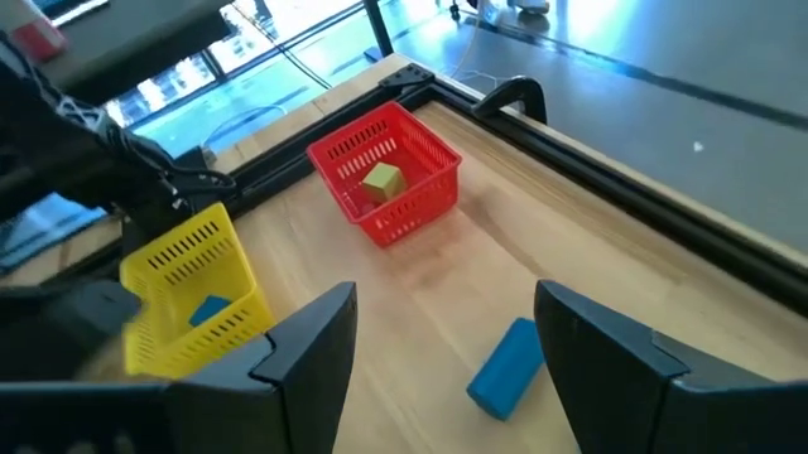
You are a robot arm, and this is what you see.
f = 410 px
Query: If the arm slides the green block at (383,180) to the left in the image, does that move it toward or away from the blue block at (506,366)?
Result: Away from.
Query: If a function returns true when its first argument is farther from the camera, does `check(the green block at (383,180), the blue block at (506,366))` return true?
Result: Yes.
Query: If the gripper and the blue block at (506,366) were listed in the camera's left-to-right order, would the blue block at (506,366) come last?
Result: Yes.
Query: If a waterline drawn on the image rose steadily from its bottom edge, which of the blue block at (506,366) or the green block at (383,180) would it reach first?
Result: The blue block.
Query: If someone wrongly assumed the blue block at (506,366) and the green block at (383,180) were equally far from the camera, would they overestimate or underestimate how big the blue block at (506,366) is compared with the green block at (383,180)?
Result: Overestimate.
